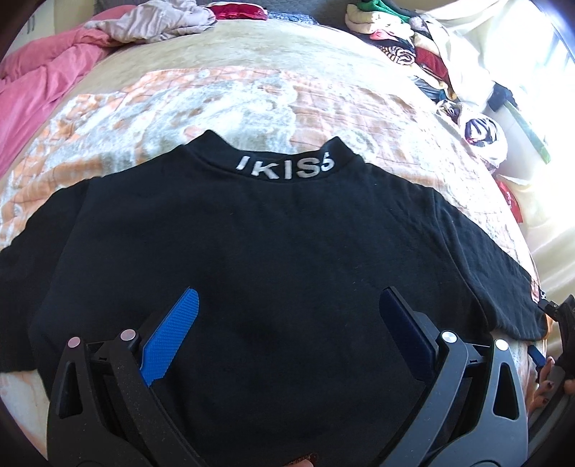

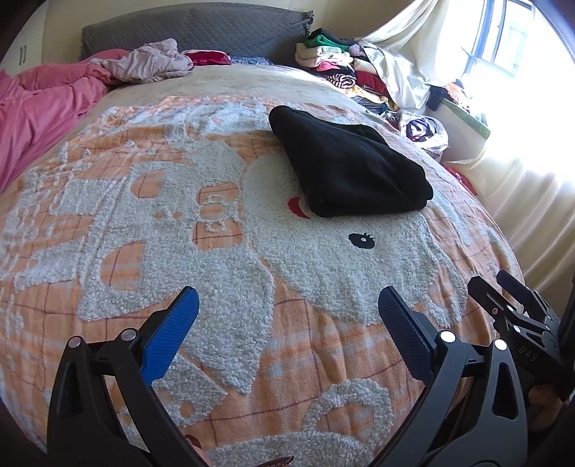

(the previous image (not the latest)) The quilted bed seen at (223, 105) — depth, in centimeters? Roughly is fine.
25
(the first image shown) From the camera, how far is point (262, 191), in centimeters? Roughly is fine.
18
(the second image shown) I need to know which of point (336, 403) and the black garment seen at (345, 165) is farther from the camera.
black garment seen at (345, 165)
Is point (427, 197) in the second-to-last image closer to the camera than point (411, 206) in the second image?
yes
